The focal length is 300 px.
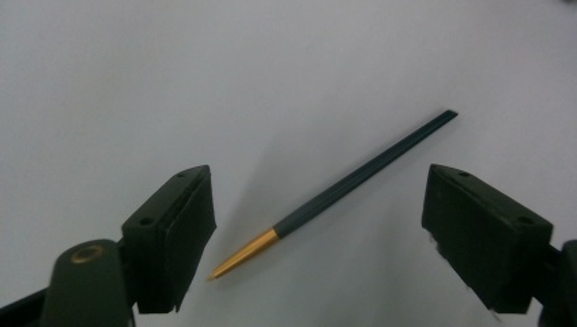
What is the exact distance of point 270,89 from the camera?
0.501 ft

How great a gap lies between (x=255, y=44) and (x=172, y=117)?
2.26 inches

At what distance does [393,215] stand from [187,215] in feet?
0.357

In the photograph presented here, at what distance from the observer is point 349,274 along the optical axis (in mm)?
147

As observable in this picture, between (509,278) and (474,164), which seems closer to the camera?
(509,278)

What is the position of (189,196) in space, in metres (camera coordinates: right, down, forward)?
(-0.027, 0.009, 0.080)

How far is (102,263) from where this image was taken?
0.190ft

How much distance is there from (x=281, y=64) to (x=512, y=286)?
0.130 metres

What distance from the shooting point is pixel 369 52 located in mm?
155

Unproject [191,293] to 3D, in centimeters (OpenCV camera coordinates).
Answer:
(-4.8, 6.4, 14.5)

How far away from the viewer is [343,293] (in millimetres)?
146

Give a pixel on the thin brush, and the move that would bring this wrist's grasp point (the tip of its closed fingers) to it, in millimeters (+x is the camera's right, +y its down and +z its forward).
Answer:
(340, 190), offset (16, 6, 34)

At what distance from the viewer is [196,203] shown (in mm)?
83

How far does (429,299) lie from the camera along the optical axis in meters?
0.147

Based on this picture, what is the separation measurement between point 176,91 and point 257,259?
9.5 centimetres

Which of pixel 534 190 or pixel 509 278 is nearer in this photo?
pixel 509 278

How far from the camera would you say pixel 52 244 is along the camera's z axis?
14.5 cm
